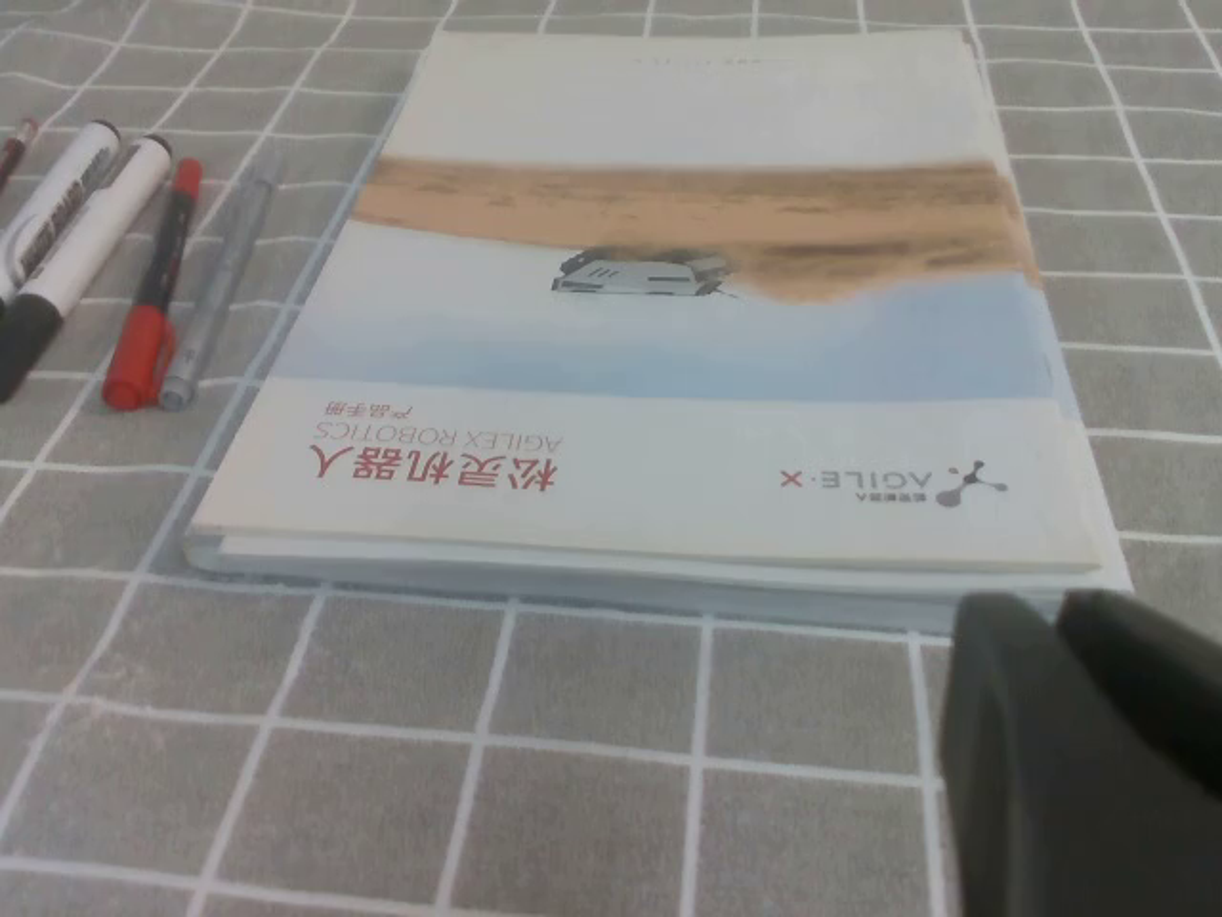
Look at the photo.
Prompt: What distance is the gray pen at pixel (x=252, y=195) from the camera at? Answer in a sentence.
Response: The picture puts the gray pen at pixel (x=252, y=195) at a depth of 42.0 cm.

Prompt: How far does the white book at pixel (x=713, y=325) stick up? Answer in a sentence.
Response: The white book at pixel (x=713, y=325) rises 2.2 cm from the table.

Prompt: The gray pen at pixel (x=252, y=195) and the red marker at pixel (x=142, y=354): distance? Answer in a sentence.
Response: A string stretched from the gray pen at pixel (x=252, y=195) to the red marker at pixel (x=142, y=354) would measure 10.0 cm.

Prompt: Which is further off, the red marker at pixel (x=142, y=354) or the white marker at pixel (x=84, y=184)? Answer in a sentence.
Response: Seen from the camera, of the red marker at pixel (x=142, y=354) and the white marker at pixel (x=84, y=184) the further one is the white marker.

